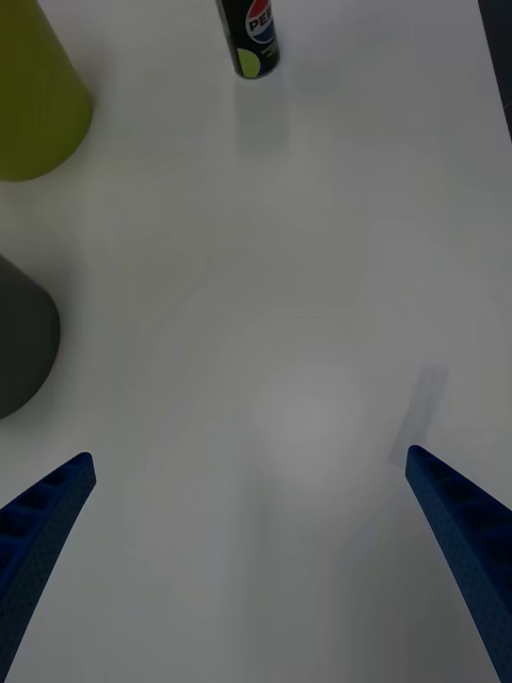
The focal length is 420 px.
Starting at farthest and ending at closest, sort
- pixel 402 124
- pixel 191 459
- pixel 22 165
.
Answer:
pixel 22 165 > pixel 402 124 > pixel 191 459

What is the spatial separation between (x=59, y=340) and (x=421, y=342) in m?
0.338

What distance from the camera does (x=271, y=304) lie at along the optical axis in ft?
1.241

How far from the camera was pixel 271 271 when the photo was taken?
1.272ft

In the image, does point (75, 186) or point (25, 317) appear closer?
point (25, 317)

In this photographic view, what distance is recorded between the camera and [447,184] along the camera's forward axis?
0.379 meters

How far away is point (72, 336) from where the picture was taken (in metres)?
0.413

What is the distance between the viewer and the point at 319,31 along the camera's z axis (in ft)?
1.505

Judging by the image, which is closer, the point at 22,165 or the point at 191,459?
the point at 191,459

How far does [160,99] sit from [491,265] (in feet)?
1.311

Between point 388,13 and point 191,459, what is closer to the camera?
point 191,459

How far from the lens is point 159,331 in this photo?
1.291 ft

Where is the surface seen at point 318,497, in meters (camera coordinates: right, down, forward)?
(0.049, 0.118, 0.319)

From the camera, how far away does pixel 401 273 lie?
1.187ft

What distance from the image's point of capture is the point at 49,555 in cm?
11.9

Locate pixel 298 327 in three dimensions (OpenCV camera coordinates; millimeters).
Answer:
(38, -15, 366)

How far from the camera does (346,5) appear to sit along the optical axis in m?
0.460

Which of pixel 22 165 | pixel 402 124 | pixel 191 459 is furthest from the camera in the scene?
pixel 22 165

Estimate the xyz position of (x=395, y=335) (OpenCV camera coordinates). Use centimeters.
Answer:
(11.6, -0.7, 34.6)

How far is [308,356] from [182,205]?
20.9 centimetres

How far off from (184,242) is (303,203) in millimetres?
123

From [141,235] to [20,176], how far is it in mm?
181

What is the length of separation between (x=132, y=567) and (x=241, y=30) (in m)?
0.496
